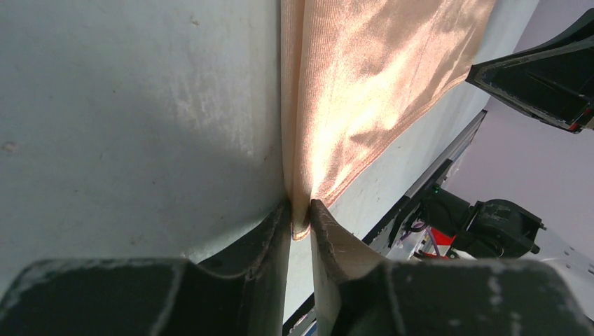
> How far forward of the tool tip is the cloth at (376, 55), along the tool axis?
Approx. 5.0cm.
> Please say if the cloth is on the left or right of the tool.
Looks like right.
